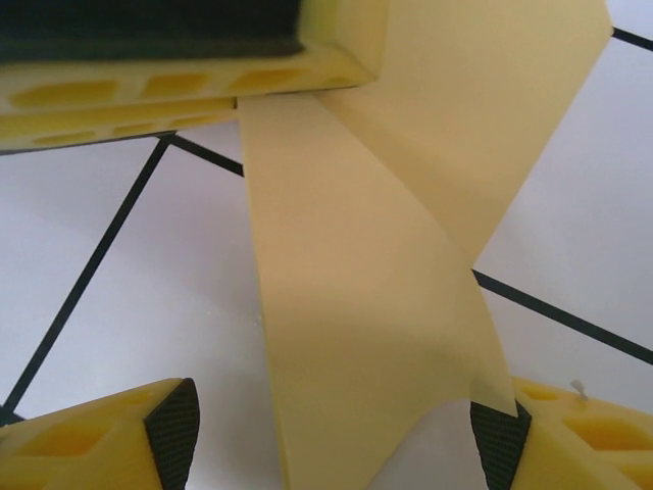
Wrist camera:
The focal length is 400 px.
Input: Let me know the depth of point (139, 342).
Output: Approx. 4.9 in
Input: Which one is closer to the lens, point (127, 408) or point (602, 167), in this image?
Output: Point (127, 408)
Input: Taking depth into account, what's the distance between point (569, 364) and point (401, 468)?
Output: Approx. 2.3 in
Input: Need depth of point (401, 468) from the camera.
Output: Approx. 4.5 in
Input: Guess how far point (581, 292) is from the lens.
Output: Approx. 4.8 in
